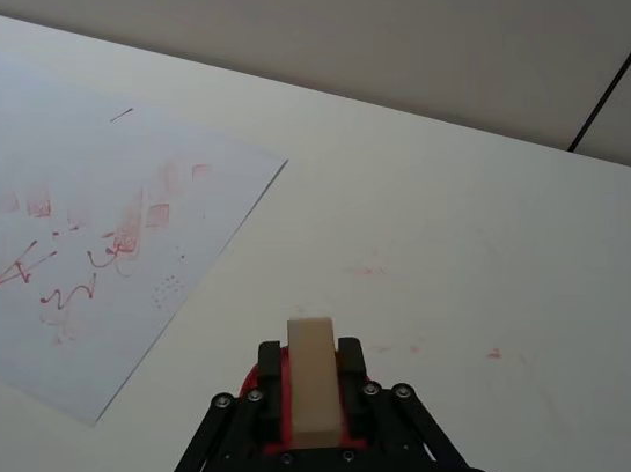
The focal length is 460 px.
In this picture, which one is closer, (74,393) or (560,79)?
(74,393)

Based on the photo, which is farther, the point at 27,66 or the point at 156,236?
the point at 27,66

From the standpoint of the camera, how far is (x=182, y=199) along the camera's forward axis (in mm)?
295

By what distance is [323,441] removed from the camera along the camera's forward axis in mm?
144

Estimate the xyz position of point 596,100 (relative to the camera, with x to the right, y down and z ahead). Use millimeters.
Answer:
(238, -115, 390)

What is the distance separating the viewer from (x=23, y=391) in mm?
217

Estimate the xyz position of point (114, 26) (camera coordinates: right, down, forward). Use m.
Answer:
(-0.190, -0.198, 0.420)

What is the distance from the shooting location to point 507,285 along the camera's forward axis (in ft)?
0.949

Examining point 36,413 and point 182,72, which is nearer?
point 36,413

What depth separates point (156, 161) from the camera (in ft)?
1.022

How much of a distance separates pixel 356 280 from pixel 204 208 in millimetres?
107

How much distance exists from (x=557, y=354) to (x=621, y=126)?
0.247 metres

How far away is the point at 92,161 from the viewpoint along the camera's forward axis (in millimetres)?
303

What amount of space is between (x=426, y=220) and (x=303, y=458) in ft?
0.742

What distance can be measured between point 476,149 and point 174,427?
29.8 cm

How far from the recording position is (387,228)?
303 mm

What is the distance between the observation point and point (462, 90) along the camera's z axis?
0.405 m

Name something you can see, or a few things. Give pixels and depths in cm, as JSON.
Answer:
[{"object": "stamp", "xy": [310, 377], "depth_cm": 15.3}]
